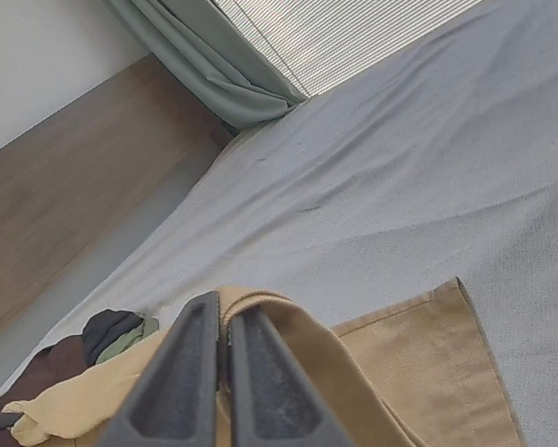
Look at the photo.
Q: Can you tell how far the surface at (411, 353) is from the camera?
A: 26.0 cm
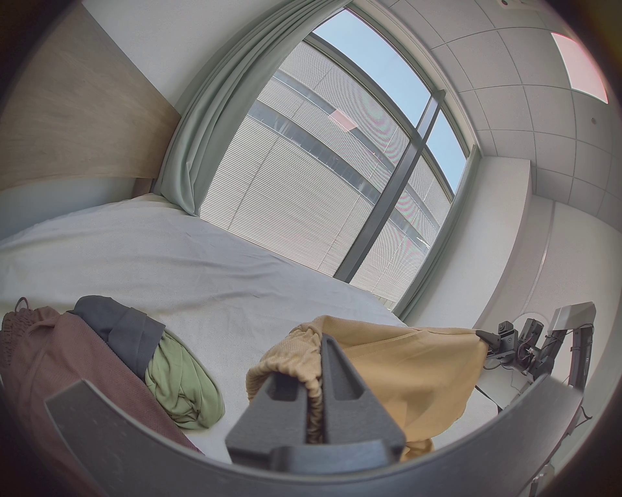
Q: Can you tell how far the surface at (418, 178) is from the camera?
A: 153.3 cm
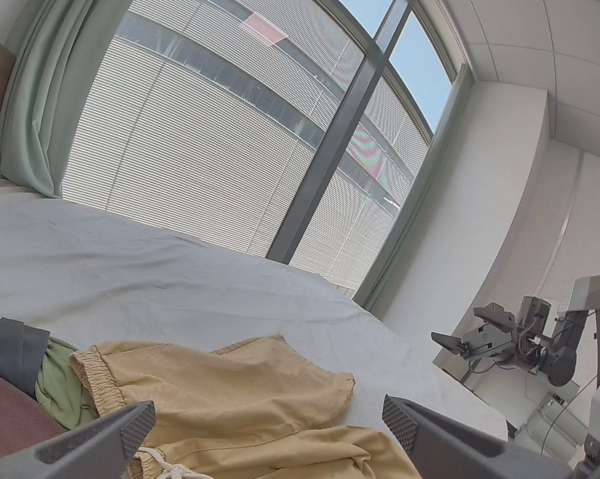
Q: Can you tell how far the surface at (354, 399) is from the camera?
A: 46.3 cm
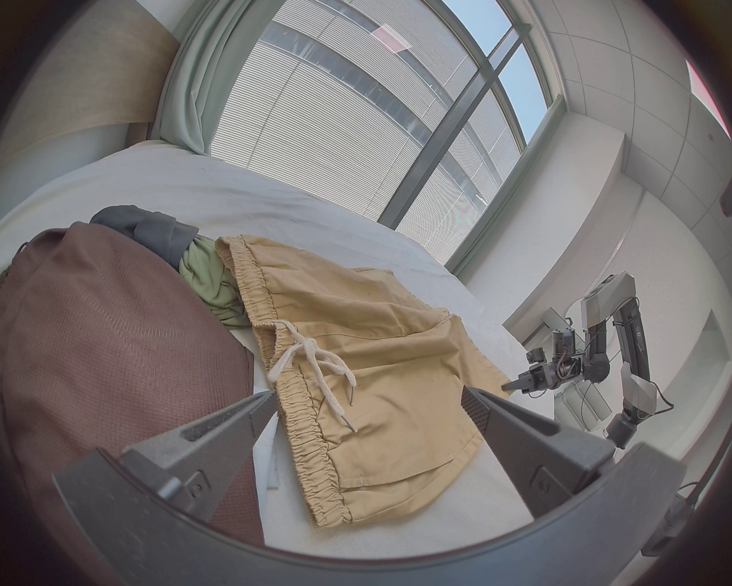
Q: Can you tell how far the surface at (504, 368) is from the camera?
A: 50.4 cm
